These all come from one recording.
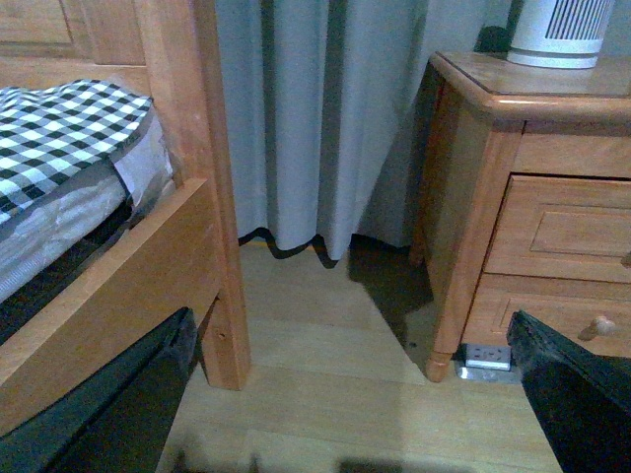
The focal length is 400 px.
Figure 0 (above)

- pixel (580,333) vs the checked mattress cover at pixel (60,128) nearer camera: the checked mattress cover at pixel (60,128)
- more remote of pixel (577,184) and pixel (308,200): pixel (308,200)
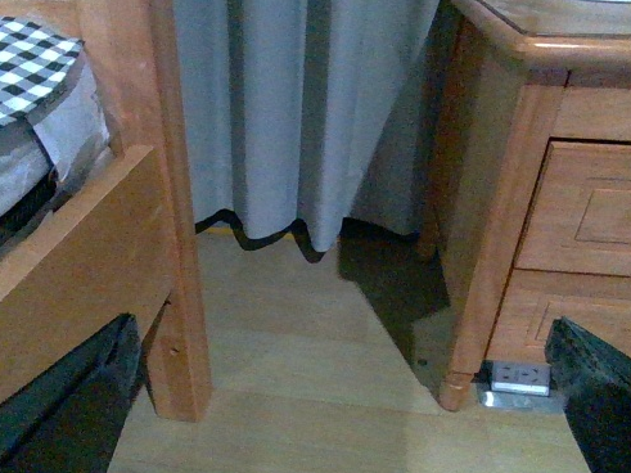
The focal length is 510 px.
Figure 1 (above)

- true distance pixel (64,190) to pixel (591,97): 17.3 inches
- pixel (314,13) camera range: 30.5 inches
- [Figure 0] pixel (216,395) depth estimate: 26.5 inches
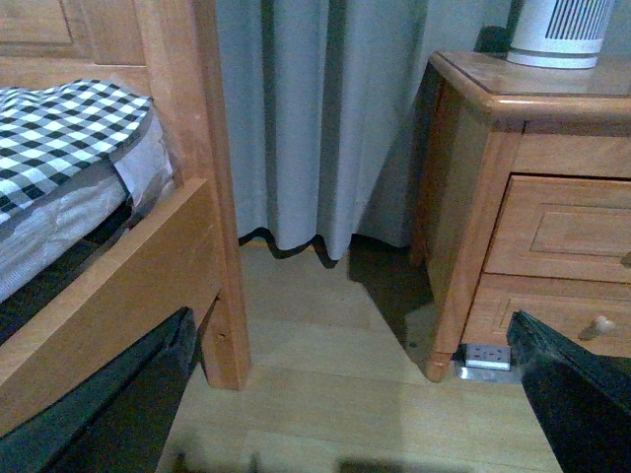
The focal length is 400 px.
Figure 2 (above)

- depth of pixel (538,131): 17.0 inches
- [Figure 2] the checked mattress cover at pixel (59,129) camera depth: 12.5 inches
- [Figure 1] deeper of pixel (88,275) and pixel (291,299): pixel (291,299)
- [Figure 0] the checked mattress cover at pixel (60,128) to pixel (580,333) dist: 27.5 inches
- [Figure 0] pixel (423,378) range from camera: 27.1 inches
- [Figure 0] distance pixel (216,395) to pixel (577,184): 24.3 inches
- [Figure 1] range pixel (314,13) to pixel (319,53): 2.3 inches
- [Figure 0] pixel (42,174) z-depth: 10.5 inches
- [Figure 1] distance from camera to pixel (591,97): 17.6 inches
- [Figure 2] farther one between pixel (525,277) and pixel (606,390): pixel (525,277)
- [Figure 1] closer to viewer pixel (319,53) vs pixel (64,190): pixel (64,190)
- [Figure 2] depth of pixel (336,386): 26.9 inches
